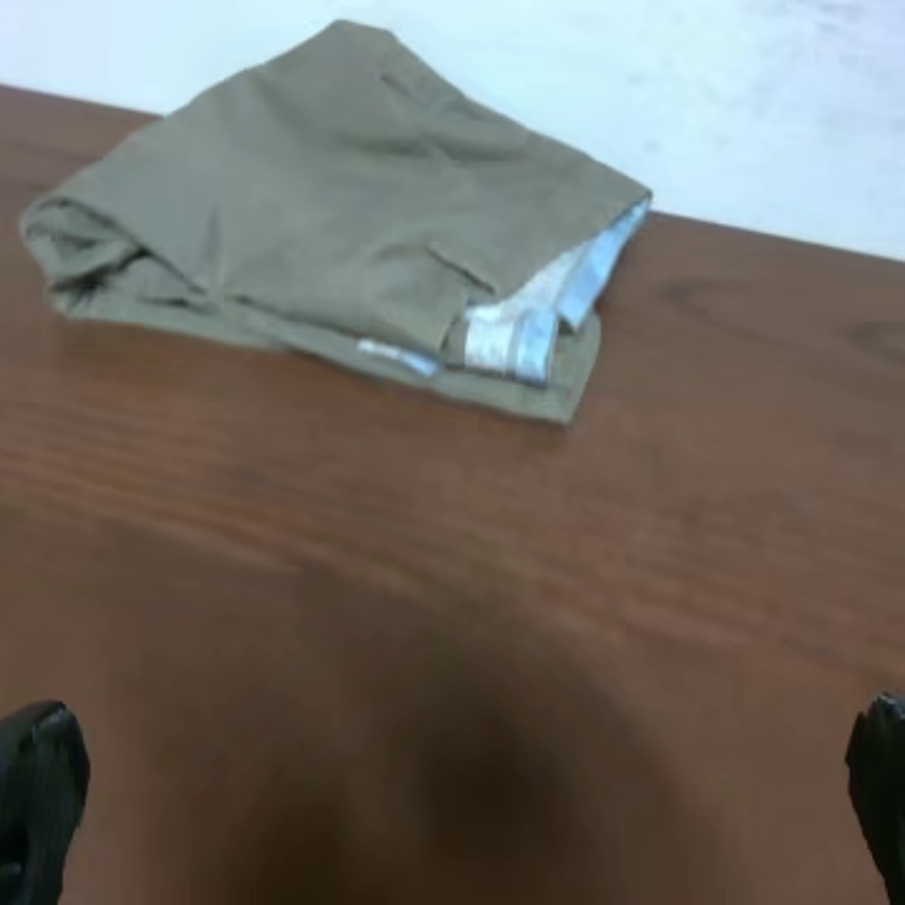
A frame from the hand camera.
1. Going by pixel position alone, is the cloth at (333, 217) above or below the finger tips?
In the picture, the cloth at (333, 217) is above the finger tips.
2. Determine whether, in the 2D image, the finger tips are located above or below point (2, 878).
The finger tips appear above point (2, 878) in the 2D image.
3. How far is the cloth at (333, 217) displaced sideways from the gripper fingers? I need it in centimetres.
For the cloth at (333, 217): 7.4 centimetres left.
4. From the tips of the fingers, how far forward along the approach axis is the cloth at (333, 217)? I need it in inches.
Looks like 14.8 inches.
